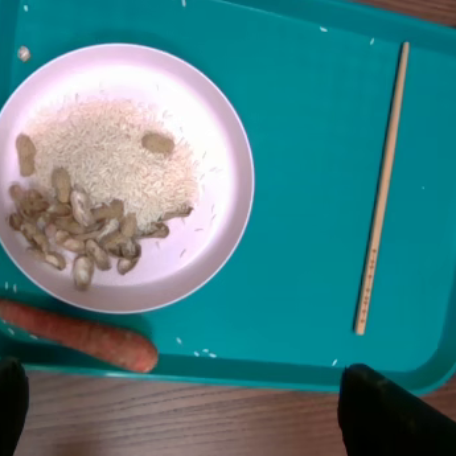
The orange carrot never gets reached by a sideways scan starting at the image centre if the scan goes which way, right or left?
right
Tapping the orange carrot on its left edge sends it which way, away from the centre or toward the centre of the image?
toward the centre
